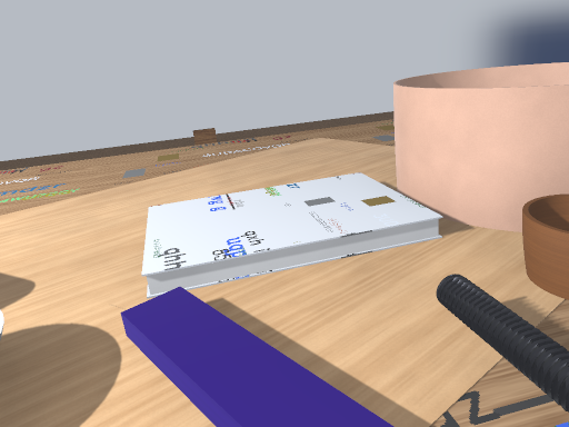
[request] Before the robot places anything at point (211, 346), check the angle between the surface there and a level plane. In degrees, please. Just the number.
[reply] 0
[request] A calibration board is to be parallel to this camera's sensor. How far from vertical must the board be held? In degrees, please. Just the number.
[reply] 20
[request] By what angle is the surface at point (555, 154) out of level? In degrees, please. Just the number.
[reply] 88
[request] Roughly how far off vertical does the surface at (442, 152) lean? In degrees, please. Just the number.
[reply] 2
